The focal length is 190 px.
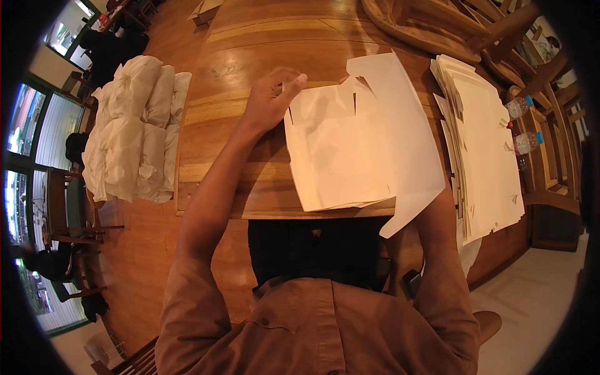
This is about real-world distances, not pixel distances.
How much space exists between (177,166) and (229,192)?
0.568ft

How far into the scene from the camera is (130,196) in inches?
13.57

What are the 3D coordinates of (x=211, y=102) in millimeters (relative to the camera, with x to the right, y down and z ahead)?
(-200, -187, 372)

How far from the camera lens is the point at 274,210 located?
33.8cm

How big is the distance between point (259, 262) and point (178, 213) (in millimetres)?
310

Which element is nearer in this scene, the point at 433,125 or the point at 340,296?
the point at 340,296

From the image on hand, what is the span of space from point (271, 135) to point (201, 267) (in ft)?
0.886

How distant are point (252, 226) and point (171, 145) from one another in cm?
36.5

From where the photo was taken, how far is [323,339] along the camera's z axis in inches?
7.54

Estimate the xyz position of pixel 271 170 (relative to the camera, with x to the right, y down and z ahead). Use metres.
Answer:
(-0.052, -0.028, 0.343)

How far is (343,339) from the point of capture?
19.8 cm

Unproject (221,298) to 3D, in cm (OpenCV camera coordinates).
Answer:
(-13.0, 18.5, 25.5)

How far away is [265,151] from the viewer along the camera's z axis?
34.8cm

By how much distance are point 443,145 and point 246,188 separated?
16.64 inches

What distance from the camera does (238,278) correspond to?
1081 millimetres

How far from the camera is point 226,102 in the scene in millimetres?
367

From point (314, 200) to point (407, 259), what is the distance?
501 millimetres

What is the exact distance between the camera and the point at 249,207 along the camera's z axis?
339 mm

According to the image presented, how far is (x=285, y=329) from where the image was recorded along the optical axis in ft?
0.718
